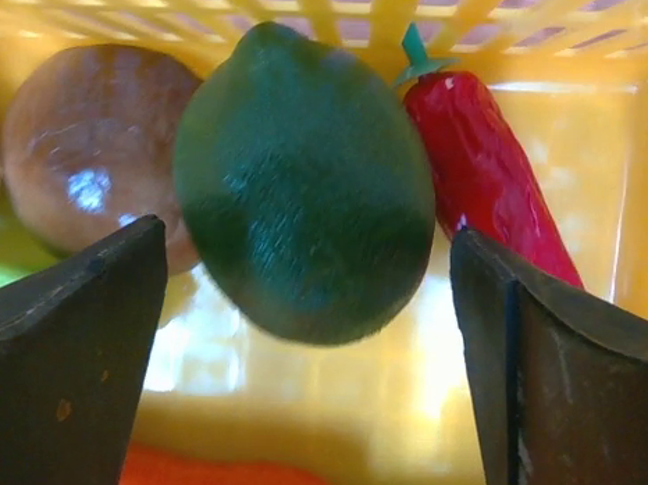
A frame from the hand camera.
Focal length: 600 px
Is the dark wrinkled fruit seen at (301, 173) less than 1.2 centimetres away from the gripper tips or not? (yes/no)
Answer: No.
